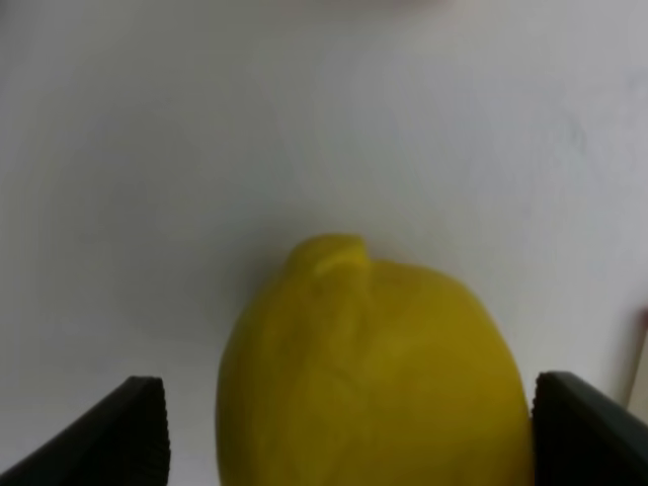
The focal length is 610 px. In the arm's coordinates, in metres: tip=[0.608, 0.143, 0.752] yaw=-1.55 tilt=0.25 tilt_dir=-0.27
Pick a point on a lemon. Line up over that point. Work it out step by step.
Lemon: pixel (375, 376)
Spot straight below the gripper: (346, 396)
Offset right in the picture ≈ 0.002 m
Offset up in the picture ≈ 0.015 m
Picture right, in the arm's axes = (cos(yaw), sin(yaw)) = (cos(-1.55), sin(-1.55)) = (0.021, -1.000)
Picture up, in the arm's axes = (-sin(yaw), cos(yaw)) = (1.000, 0.021)
Move = offset right × picture right + offset up × picture up = 0.002 × (0.021, -1.000) + 0.015 × (1.000, 0.021) = (0.015, -0.002) m
Target = tip + move = (0.608, 0.143) + (0.015, -0.002) = (0.623, 0.141) m
Length of the move = √(0.015² + (-0.002)²) = 0.015 m
Already lined up (within 0.02 m)? 0.015 < 0.02, so yes
